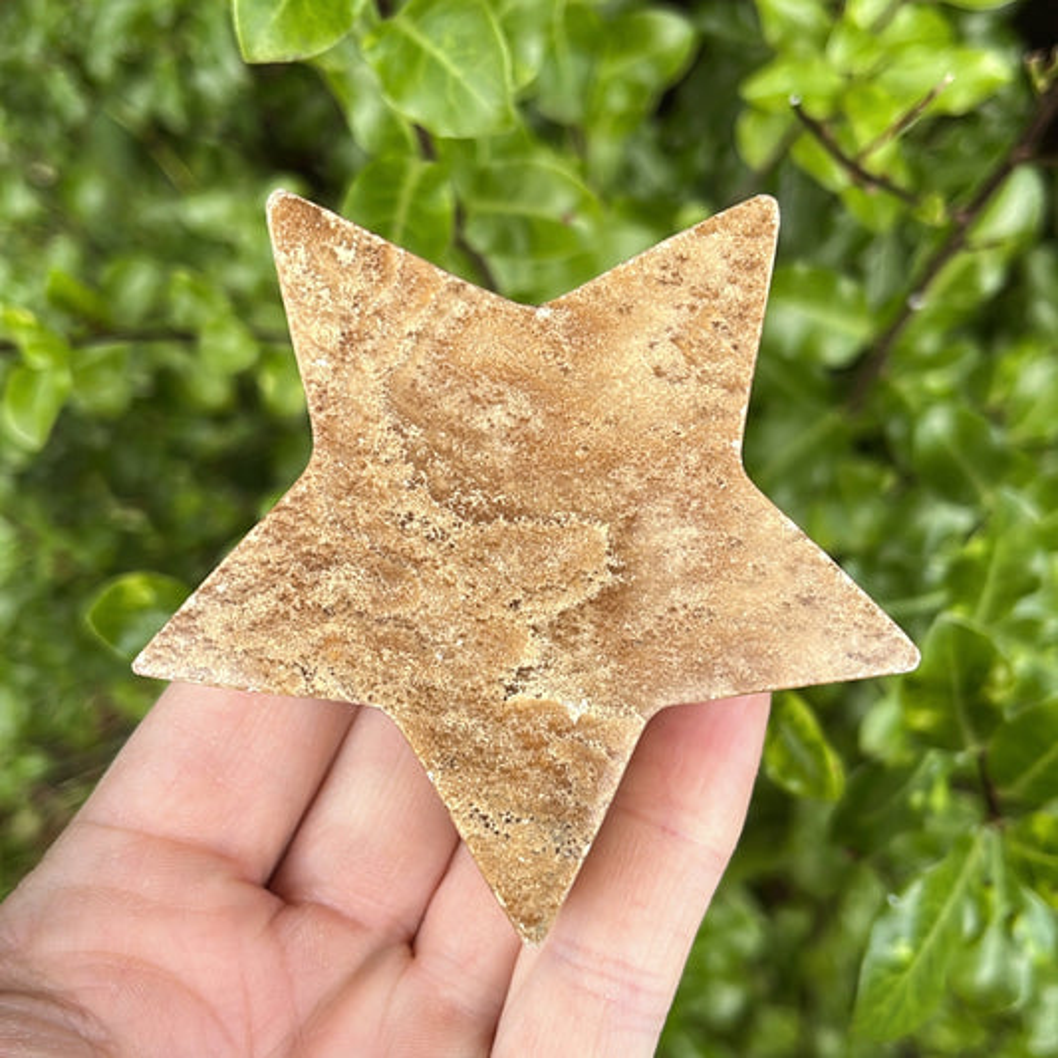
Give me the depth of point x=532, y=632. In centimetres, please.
That's 18.4 cm.
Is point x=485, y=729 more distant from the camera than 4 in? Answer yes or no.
Yes
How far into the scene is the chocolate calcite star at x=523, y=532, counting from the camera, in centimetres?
Its depth is about 18.5 cm.
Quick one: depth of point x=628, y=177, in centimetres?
Roughly 26.1 cm from the viewpoint.
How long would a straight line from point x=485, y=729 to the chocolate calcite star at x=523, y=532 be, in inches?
I'd say 0.9 in.
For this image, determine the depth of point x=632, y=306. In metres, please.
Roughly 0.185 m from the viewpoint.
